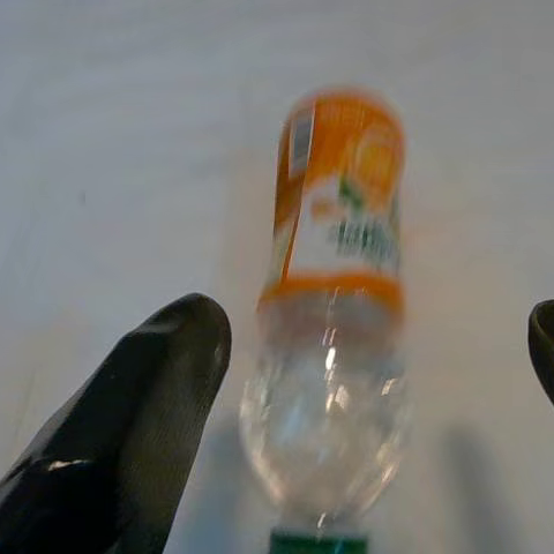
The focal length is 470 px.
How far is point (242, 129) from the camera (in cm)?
23.6
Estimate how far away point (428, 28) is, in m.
0.32
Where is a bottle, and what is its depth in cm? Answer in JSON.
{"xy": [335, 300], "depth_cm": 13.9}
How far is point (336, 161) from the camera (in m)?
0.16
